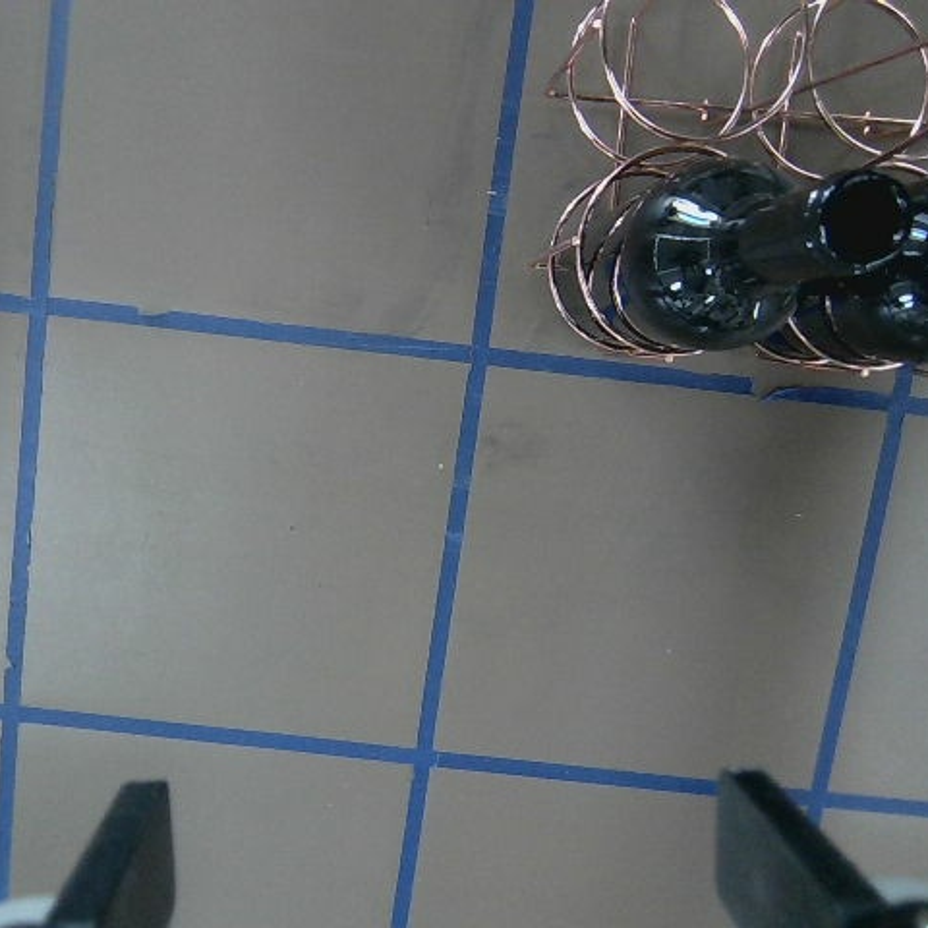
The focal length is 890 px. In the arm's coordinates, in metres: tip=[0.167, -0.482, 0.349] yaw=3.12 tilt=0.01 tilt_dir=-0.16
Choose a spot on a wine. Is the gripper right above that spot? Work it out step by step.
Wine: pixel (706, 261)
Where the gripper would land: (399, 509)
Offset right in the picture ≈ 0.107 m
Offset up in the picture ≈ 0.114 m
Picture right, in the arm's axes = (cos(yaw), sin(yaw)) = (cos(3.12), sin(3.12)) = (-1.000, 0.022)
Picture up, in the arm's axes = (-sin(yaw), cos(yaw)) = (-0.022, -1.000)
Move = offset right × picture right + offset up × picture up = 0.107 × (-1.000, 0.022) + 0.114 × (-0.022, -1.000) = (-0.110, -0.112) m
Target = tip + move = (0.167, -0.482) + (-0.110, -0.112) = (0.057, -0.594) m
Distance to move = √((-0.110)² + (-0.112)²) = 0.157 m
Lined up (within 0.02 m)? 0.157 ≥ 0.02, so no
